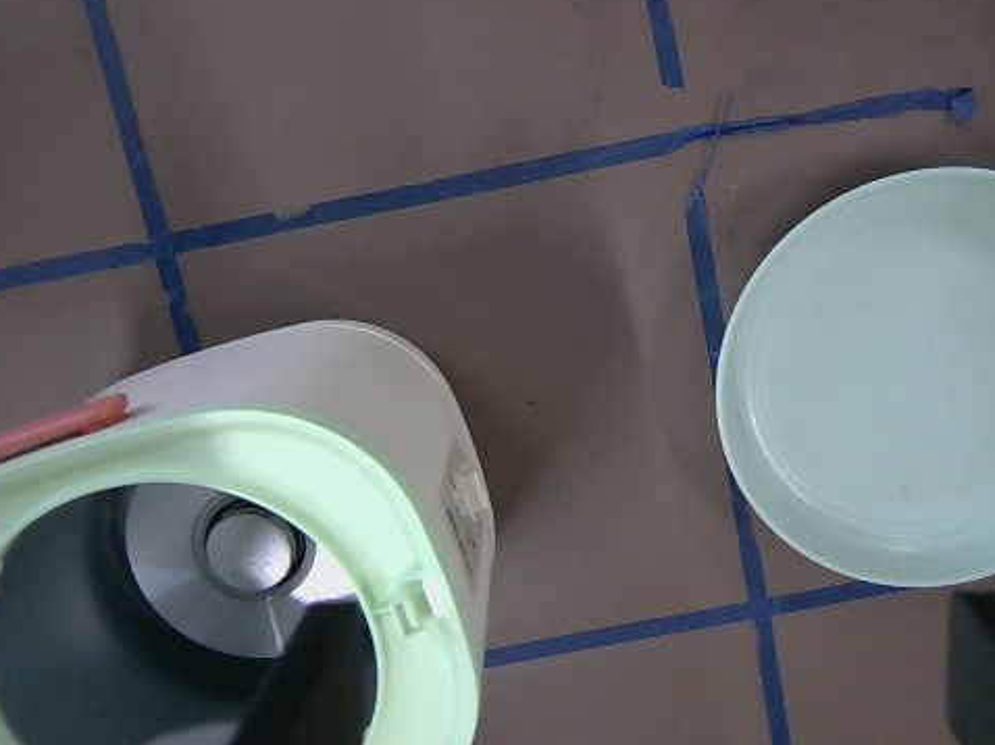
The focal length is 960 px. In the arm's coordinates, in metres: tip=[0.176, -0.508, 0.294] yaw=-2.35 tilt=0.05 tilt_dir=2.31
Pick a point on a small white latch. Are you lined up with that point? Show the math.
Small white latch: at (413, 606)
Going straight down, the gripper lands at: (606, 304)
Error right in the picture ≈ -0.065 m
Error up in the picture ≈ -0.064 m
Picture right, in the arm's axes = (cos(yaw), sin(yaw)) = (cos(-2.35), sin(-2.35)) = (-0.703, -0.711)
Picture up, in the arm's axes = (-sin(yaw), cos(yaw)) = (0.711, -0.703)
Move = error right · picture right + error up · picture up = -0.065 · (-0.703, -0.711) + (-0.064) · (0.711, -0.703) = (0.000, 0.091) m
Target = tip + move = (0.176, -0.508) + (0.000, 0.091) = (0.176, -0.417) m
Distance to move = √(0.000² + 0.091²) = 0.091 m
Lined up (within 0.02 m)? 0.091 ≥ 0.02, so no
